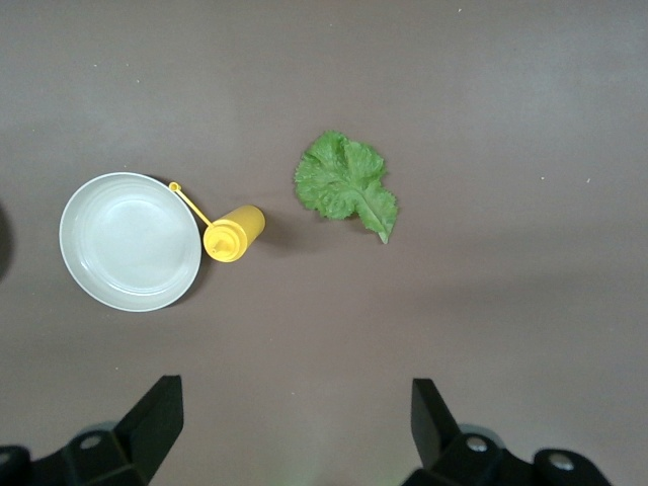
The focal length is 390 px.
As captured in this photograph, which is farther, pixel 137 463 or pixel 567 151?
pixel 567 151

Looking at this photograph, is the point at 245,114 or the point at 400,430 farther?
the point at 400,430

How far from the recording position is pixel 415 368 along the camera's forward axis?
596 mm

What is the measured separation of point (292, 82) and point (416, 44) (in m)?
0.17

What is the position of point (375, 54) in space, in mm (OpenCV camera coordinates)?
(63, -249, 509)

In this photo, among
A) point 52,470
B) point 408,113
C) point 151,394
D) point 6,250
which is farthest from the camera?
point 6,250

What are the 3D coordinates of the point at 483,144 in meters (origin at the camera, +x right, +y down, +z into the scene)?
(0.213, -0.136, 0.530)

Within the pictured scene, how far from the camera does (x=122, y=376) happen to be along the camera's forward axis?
0.60 metres

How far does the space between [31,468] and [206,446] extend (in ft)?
1.97

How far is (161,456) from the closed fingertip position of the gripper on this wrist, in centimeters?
5.7

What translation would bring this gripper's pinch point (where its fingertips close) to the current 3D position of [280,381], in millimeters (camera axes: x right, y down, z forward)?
(-59, 151, 440)

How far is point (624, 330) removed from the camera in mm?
579

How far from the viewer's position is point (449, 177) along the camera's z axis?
0.54 metres

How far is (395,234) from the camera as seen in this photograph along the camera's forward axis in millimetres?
557

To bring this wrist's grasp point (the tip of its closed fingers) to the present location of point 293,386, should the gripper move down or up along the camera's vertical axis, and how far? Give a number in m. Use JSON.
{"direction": "down", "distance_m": 0.159}

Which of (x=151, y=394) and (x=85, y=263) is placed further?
(x=85, y=263)

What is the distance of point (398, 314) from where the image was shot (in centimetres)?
58.0

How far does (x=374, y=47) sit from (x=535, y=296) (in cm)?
41.8

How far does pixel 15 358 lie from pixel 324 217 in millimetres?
527

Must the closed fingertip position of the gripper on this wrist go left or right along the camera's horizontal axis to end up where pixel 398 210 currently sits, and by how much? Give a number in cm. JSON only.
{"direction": "right", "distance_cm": 11.1}

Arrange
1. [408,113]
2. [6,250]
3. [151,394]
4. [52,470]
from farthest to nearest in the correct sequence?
[6,250] > [408,113] > [151,394] > [52,470]

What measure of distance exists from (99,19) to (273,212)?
33.4cm

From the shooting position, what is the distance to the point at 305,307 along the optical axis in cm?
57.9

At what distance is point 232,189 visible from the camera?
1.792 feet

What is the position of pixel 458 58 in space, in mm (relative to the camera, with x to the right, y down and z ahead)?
(172, -244, 508)

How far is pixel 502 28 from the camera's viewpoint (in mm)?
500

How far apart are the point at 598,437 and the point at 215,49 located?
812 millimetres
